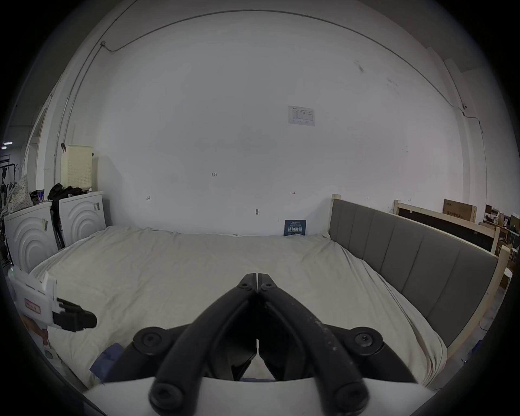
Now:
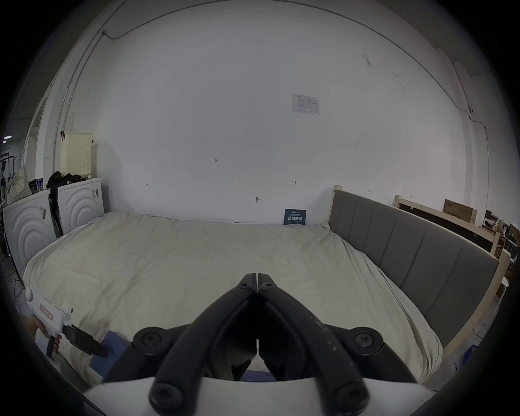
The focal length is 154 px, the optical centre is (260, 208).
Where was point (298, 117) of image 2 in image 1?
[294, 129]
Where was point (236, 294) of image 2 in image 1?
on the gripper
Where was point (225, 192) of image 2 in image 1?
[225, 205]
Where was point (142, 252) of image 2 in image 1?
[145, 266]
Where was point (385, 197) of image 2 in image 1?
[384, 203]
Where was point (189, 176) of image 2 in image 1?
[189, 190]
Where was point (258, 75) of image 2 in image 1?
[254, 88]
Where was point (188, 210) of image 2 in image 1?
[189, 224]
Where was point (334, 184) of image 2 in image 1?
[333, 193]
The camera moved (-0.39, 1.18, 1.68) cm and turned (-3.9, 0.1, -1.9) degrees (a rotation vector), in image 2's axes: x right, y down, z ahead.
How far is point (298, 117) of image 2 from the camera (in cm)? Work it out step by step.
Same point in image 1: (294, 129)
Lens distortion: too large to triangulate
Estimated depth ≈ 102.3 cm
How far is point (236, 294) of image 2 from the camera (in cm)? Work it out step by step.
Same point in image 1: it moves with the camera, so can't triangulate
Estimated depth ≈ 8.0 cm
